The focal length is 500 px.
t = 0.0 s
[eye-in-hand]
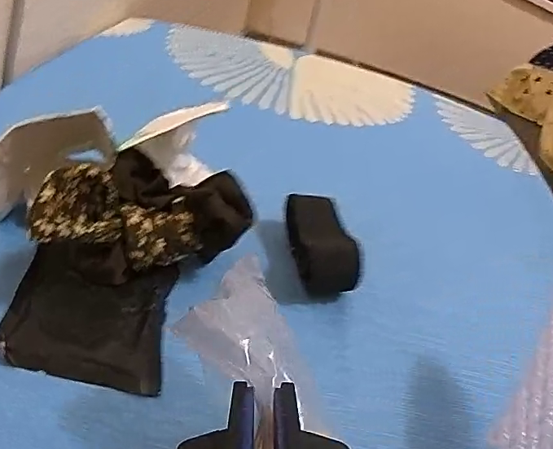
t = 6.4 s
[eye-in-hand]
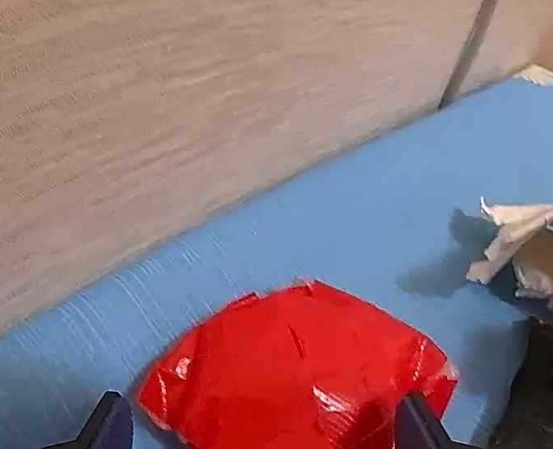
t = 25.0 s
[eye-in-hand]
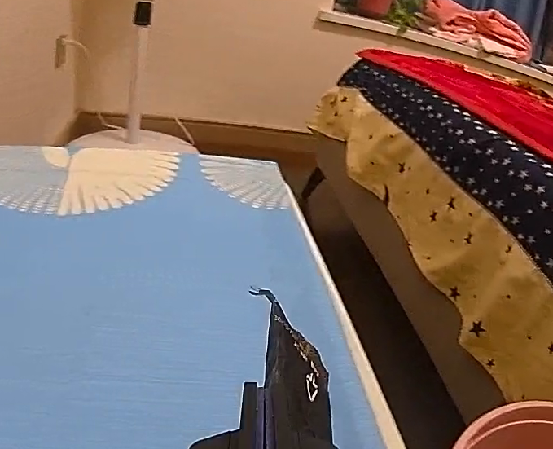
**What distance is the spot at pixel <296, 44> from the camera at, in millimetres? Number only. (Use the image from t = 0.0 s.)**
1478

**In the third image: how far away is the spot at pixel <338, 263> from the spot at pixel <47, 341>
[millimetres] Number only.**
922

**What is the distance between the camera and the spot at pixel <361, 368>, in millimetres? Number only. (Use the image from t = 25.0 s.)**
334

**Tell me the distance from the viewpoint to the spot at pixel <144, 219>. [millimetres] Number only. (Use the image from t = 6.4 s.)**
157

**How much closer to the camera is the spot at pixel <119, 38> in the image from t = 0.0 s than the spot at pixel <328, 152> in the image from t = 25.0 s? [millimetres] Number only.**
761

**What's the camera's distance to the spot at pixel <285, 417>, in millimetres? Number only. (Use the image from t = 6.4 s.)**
114

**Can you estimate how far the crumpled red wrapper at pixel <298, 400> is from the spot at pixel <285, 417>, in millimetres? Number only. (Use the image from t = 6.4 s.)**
5

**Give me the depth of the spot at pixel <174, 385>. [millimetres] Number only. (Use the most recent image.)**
299

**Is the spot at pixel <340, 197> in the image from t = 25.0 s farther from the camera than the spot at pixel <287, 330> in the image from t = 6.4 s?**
Yes

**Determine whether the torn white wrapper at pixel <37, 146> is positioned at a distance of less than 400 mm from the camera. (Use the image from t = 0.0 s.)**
Yes

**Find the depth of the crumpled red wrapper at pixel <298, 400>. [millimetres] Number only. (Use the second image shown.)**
117

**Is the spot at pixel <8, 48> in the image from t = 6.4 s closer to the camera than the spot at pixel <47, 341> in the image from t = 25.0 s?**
Yes

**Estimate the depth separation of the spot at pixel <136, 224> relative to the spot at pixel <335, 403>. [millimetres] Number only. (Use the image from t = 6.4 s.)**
36

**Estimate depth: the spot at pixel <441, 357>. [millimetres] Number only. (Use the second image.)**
138

